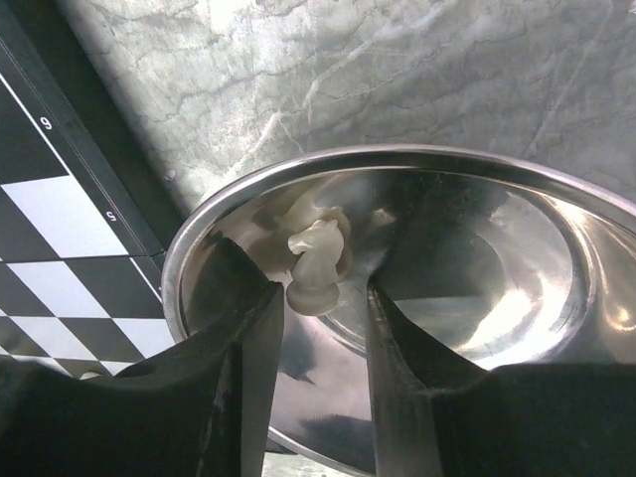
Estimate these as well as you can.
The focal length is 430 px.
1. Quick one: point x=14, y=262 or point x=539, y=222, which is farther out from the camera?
Point x=14, y=262.
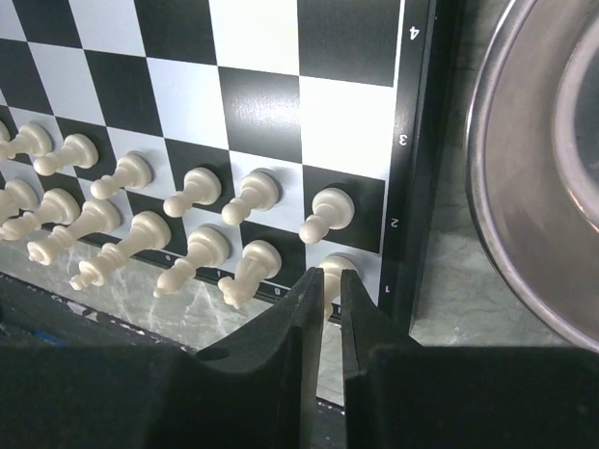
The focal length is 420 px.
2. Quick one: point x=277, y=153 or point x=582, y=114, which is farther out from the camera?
Point x=277, y=153.
